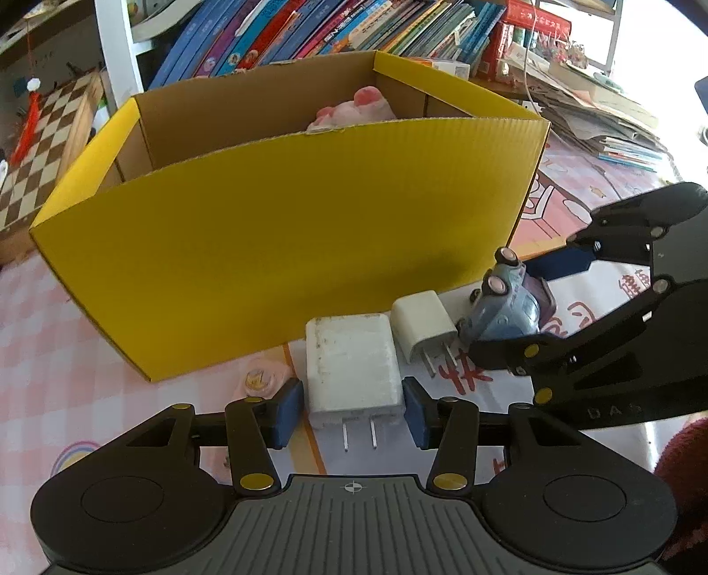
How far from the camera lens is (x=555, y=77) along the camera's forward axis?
406 millimetres

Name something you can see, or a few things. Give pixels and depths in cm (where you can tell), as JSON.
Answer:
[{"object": "chessboard", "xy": [40, 146]}, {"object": "smaller white charger", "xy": [422, 327], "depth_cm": 16.4}, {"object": "yellow cardboard box", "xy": [288, 247], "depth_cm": 13.3}, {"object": "large white charger", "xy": [354, 362], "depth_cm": 14.2}]

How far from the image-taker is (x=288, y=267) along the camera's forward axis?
0.463 feet

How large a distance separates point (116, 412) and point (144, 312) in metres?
0.082

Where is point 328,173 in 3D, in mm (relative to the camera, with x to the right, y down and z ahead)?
(-9, -48, 114)

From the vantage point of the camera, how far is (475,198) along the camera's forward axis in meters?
0.153

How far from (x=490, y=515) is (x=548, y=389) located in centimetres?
7.0

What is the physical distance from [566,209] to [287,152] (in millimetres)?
314

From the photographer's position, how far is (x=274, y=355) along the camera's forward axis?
18.0 cm

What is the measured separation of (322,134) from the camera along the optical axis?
101 mm

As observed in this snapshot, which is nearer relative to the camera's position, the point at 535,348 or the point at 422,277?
the point at 535,348

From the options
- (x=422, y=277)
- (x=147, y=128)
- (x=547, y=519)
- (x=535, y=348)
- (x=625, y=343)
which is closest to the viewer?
(x=547, y=519)

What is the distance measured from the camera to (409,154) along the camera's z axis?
0.119m

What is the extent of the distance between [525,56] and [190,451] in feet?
2.476

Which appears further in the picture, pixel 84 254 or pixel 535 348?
pixel 535 348

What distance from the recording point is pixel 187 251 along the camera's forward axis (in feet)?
0.373

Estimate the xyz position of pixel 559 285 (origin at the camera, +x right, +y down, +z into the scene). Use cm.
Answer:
(15.7, -1.5, 21.9)

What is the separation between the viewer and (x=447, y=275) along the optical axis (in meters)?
0.195
